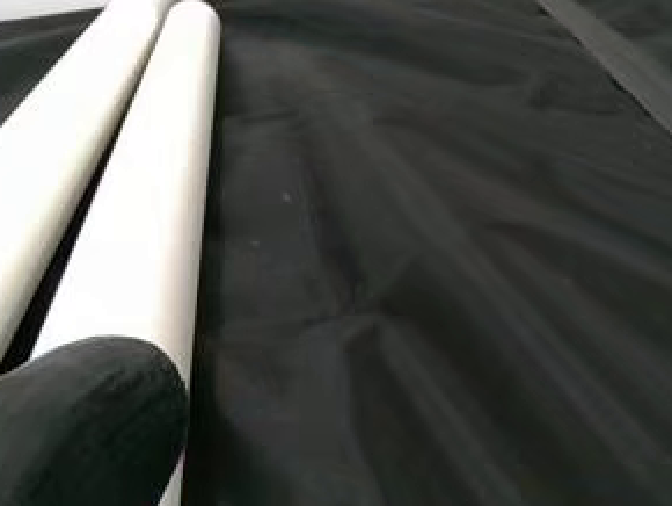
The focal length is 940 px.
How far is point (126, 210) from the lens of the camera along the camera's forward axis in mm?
272

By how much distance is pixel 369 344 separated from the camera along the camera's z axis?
0.837ft

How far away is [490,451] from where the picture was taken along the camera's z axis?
217mm

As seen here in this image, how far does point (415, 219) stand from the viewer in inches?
11.81

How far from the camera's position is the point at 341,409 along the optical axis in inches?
9.31

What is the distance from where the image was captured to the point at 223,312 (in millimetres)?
279

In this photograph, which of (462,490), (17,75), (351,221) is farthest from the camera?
(17,75)

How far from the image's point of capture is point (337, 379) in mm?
246

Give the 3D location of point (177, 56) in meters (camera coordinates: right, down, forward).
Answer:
(-0.066, -0.082, 0.393)

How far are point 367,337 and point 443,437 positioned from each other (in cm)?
4.5

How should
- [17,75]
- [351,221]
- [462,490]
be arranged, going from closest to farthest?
1. [462,490]
2. [351,221]
3. [17,75]

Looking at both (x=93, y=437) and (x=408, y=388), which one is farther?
(x=408, y=388)

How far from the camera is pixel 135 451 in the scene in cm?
8.8

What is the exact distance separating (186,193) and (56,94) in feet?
0.28

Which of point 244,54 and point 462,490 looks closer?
point 462,490

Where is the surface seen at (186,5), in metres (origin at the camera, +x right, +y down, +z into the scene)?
(-0.075, -0.123, 0.470)

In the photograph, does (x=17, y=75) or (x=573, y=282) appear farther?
(x=17, y=75)

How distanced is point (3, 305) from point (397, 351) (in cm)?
10.3

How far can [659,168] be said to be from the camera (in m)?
0.31

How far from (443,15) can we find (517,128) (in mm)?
118

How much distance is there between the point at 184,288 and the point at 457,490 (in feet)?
0.30

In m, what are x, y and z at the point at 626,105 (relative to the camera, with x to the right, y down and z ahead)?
(0.112, -0.057, 0.357)

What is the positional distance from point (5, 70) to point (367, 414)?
27.5 cm
